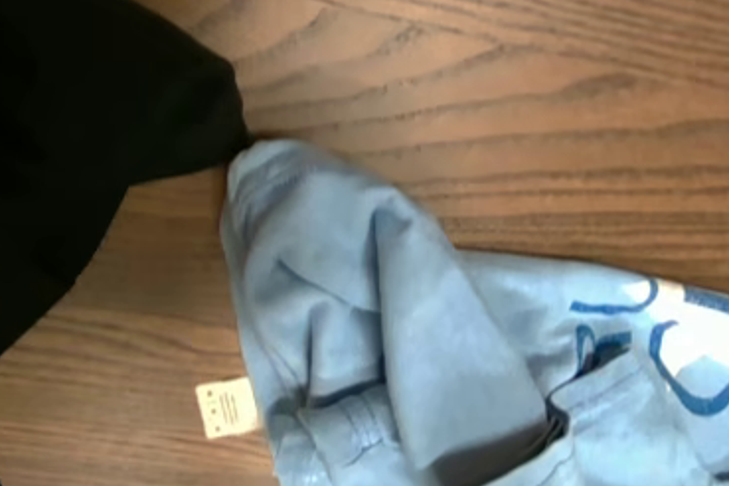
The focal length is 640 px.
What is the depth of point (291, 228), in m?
0.210
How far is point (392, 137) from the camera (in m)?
0.237
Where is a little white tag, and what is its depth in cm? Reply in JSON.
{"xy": [224, 405], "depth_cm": 27.0}
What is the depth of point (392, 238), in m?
0.213
